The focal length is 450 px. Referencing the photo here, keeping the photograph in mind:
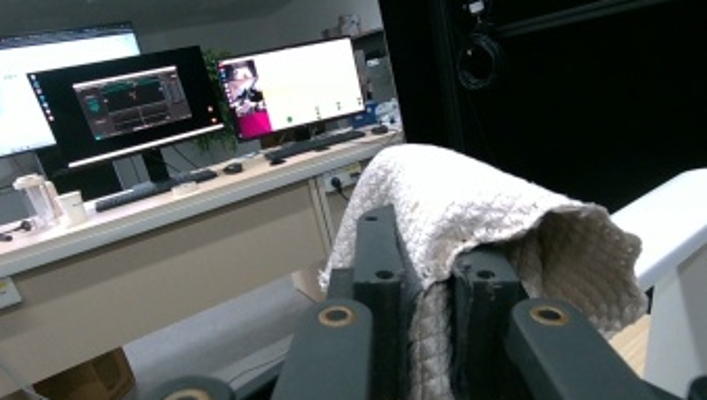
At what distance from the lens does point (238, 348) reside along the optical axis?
202.2 centimetres

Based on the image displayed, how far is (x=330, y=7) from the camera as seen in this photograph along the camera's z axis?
20.797 ft

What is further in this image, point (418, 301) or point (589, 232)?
point (589, 232)

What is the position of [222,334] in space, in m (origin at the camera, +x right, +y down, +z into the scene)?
(-0.624, 0.644, 2.182)

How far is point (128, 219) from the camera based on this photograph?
1.477 metres

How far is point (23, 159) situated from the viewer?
3929mm

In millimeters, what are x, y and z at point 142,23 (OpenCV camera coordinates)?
(-2650, -2225, 5928)

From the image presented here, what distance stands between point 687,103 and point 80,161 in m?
1.957

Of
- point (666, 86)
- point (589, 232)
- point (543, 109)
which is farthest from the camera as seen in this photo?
point (543, 109)

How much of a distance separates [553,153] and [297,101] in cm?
115.8

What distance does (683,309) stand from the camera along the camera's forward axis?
0.722 feet

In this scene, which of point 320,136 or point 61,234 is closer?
point 61,234

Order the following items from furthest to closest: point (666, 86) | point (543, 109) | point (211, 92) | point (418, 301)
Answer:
point (211, 92) > point (543, 109) > point (666, 86) > point (418, 301)

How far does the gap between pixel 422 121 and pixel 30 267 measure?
1.302 meters

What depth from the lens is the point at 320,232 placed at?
1.865 metres

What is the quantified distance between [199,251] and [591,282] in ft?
5.343

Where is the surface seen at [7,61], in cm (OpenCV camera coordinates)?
(-264.2, -105.9, 364.2)

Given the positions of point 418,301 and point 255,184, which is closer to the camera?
point 418,301

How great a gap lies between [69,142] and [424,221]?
1.951 m

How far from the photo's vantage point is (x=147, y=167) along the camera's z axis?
199.3 cm

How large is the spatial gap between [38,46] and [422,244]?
4.564 meters

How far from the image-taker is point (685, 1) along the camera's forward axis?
98.1 centimetres

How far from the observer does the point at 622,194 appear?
4.107ft
